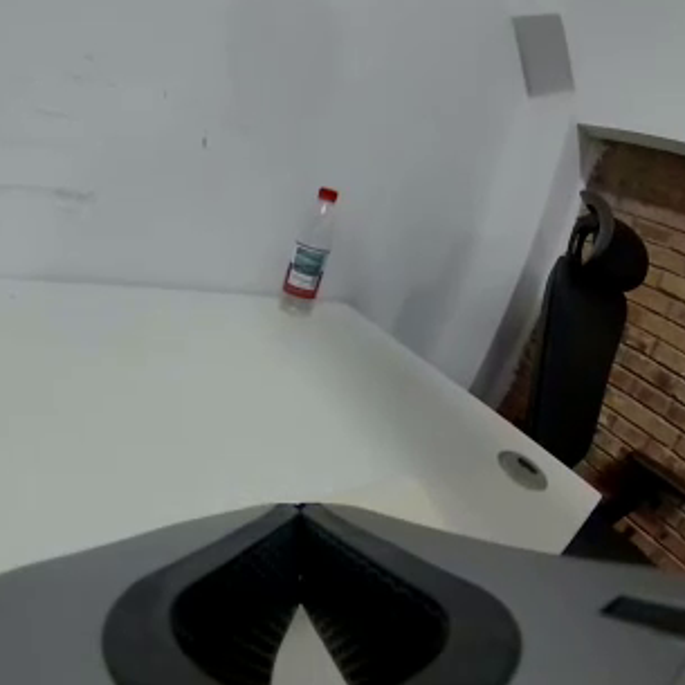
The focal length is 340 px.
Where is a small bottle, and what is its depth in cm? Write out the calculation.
Position in the image: (308, 259)
Edge pixels: (295, 308), (327, 189)
Apparent span = √((327 - 295)² + (308 - 189)²) = 123 px
Real span ≈ 22.2 cm
Depth = focal length × real span / apparent span = 340 × 22.2 / 123 = 61.4 cm
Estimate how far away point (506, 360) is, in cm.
104.6
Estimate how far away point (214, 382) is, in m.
0.377
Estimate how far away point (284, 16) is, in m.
0.466
